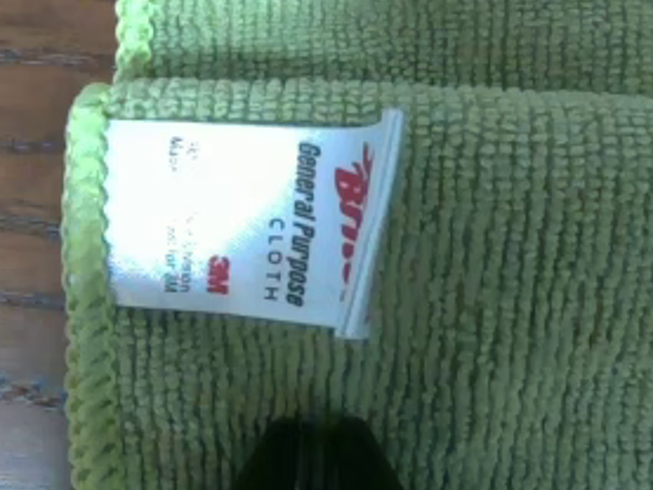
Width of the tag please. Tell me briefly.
2.2 centimeters or so.

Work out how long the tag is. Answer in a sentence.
I make the tag about 3.1 centimeters.

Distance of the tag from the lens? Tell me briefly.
Roughly 8.4 centimeters from the viewpoint.

